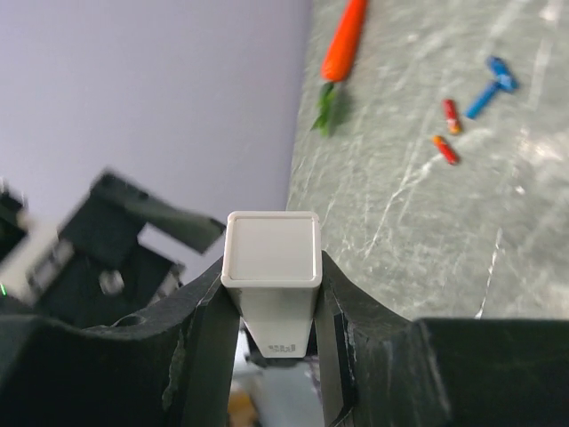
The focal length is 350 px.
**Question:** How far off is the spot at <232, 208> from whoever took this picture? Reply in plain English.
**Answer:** I'd estimate 0.795m.

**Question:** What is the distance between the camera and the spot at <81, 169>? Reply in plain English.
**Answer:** I'd estimate 0.660m.

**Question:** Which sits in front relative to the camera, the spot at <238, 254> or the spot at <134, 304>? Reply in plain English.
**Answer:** I'd say the spot at <238, 254>.

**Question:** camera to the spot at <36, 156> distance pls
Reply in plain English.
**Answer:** 0.627m or so.

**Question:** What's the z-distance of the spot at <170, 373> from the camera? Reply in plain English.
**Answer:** Looks like 0.062m.

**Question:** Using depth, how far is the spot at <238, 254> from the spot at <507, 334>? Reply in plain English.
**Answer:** 0.082m or so.

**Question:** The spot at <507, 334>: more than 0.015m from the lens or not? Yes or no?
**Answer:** yes

